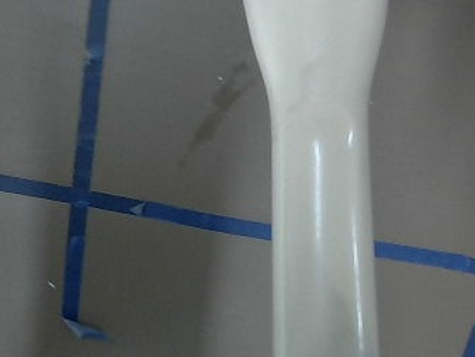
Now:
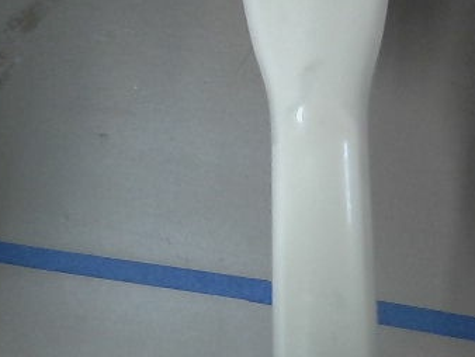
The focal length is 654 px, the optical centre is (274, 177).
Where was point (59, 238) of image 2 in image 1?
hidden
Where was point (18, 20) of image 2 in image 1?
hidden
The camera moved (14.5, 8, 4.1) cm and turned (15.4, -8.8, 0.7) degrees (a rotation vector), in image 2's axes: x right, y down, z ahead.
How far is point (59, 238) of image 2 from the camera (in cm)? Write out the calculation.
In image 1: hidden, so can't triangulate
Depth by eye ~ 26.8 cm
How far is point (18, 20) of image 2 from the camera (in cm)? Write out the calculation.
In image 1: hidden, so can't triangulate
Depth by eye ~ 26.4 cm
